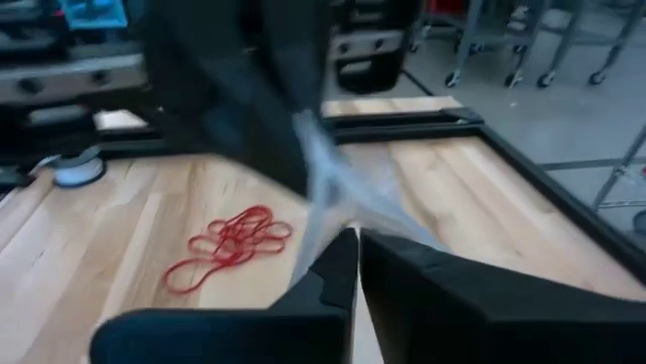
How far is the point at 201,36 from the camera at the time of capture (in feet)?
0.34

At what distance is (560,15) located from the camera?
293.0cm

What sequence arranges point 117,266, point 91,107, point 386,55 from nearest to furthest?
point 91,107, point 386,55, point 117,266

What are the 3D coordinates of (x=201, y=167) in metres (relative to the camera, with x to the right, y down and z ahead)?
(-0.186, -0.025, 0.494)

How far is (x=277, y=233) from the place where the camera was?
0.39 m

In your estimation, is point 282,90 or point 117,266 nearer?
point 282,90

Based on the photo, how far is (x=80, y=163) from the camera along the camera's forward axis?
443 mm

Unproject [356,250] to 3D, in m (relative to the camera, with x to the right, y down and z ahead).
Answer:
(0.008, 0.017, 0.086)

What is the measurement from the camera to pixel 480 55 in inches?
144.07

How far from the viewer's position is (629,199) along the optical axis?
1.23 metres

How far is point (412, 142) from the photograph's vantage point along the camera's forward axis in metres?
0.57

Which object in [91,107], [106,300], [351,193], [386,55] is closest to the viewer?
[351,193]

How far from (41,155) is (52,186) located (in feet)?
1.36

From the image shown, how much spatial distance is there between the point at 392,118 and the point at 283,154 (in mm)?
534

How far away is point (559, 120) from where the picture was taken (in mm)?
2383

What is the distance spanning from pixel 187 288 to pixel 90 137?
226 millimetres

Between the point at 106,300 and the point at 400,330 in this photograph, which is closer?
the point at 400,330

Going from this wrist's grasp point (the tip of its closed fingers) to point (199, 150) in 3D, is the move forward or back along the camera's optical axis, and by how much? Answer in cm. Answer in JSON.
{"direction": "forward", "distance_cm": 2.9}

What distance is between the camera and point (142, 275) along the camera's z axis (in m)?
0.33

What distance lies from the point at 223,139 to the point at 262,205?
307mm

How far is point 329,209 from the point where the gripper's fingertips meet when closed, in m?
0.02

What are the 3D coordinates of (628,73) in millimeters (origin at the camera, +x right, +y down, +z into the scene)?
(2994, -1090, 3208)

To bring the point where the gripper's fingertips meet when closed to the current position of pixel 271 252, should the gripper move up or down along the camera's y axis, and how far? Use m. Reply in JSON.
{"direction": "down", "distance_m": 0.057}

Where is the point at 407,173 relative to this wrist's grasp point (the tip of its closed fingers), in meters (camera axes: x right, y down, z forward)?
(0.114, -0.034, 0.386)

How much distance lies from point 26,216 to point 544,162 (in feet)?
7.38

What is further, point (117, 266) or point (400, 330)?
point (117, 266)

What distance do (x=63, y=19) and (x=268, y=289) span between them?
0.880 ft
